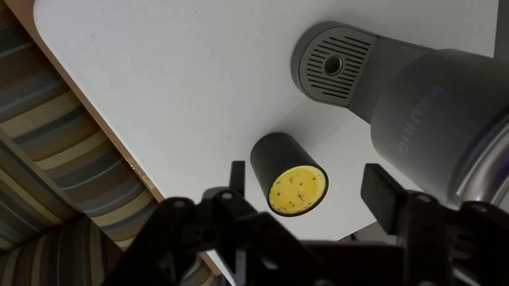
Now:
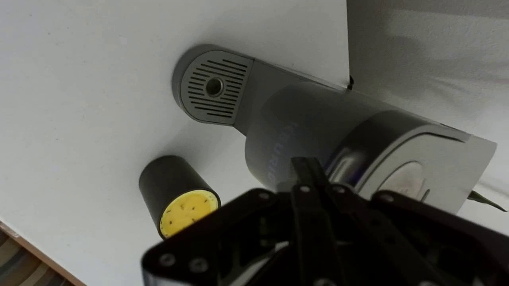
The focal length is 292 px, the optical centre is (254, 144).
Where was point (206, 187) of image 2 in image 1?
[316, 165]
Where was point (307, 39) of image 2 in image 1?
[444, 15]
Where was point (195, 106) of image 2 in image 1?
[312, 84]
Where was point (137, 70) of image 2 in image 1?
[262, 46]
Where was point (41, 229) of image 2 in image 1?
[171, 184]
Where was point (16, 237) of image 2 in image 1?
[151, 188]
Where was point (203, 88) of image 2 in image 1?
[321, 66]
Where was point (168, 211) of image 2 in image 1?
[277, 182]
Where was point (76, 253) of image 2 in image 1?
hidden
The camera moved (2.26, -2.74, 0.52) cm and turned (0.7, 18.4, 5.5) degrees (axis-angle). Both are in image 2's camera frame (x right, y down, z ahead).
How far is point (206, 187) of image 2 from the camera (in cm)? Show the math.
Same point in image 1: (316, 165)
Lens distortion: small
With the camera's turn undone = (316, 165) rotated by (-0.7, -18.4, -5.5) degrees = (223, 167)
Disparity in y = 167 − 187 = -20 px
Pixels from centre = 167 − 144 = 23 px
Depth = (focal length × move down − pixels from centre × move ahead) ÷ disparity = (292 × (-2.74) − 23 × 0.52) ÷ (-20) = (-800.08 − 11.96) ÷ (-20) = -812.04 ÷ (-20) = 40.6 cm
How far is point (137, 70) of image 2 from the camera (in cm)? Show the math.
Same point in image 1: (262, 46)
Lens distortion: small
With the camera's turn undone = (262, 46) rotated by (-0.7, -18.4, -5.5) degrees = (156, 50)
Disparity in y = 50 − 70 = -20 px
Pixels from centre = 50 − 144 = -94 px
Depth = (focal length × move down − pixels from centre × move ahead) ÷ disparity = (292 × (-2.74) − (-94) × 0.52) ÷ (-20) = (-800.08 − (-48.88)) ÷ (-20) = -751.2 ÷ (-20) = 37.6 cm
